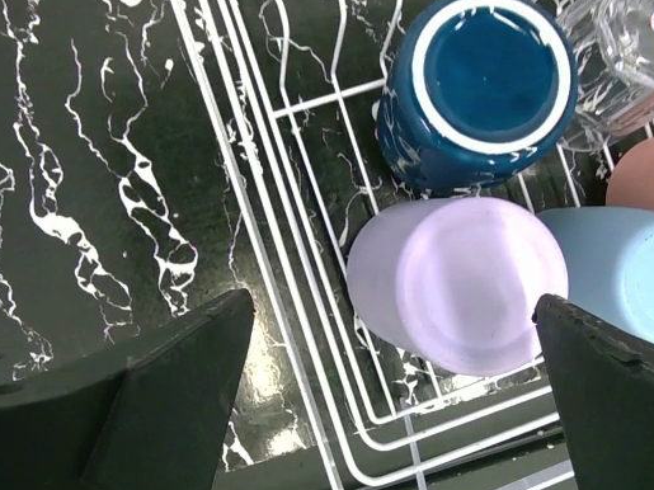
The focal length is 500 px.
**Question:** If you pull the dark blue cup @ (478, 99) toward the centre of the photo, on which side of it are you, left or right?
**Answer:** left

**Question:** If someone said the light blue cup @ (647, 271) is to the right of the dark blue cup @ (478, 99) in this photo, would they be wrong?
**Answer:** no

**Question:** Rotating the picture 90 degrees counterclockwise, which would sit farther left, the dark blue cup @ (478, 99) or the light blue cup @ (647, 271)?
**Answer:** the dark blue cup

